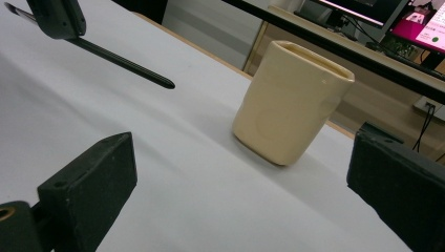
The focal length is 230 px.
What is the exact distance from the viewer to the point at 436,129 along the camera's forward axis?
1.102m

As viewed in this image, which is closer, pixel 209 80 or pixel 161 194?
pixel 161 194

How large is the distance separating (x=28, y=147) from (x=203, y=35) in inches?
62.76

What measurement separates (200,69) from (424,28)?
153.4 centimetres

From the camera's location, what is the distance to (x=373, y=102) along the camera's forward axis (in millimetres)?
1214

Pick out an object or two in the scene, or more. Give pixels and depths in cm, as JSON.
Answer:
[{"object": "cup", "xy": [291, 99], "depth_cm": 20.5}]

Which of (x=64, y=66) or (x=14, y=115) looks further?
(x=64, y=66)

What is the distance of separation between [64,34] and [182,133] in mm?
127

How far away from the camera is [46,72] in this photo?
232 mm

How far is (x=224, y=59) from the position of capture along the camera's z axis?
5.175ft

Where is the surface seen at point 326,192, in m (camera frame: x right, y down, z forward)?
(0.108, 0.069, 0.236)

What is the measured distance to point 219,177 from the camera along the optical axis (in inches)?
7.82

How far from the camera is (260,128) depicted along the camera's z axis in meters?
0.230

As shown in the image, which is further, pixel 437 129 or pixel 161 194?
pixel 437 129

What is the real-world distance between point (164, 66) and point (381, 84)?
1.226 m

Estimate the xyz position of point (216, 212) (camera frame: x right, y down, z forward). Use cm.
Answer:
(-0.4, 6.4, 16.8)

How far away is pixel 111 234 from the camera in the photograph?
130mm

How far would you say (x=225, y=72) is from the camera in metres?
0.433
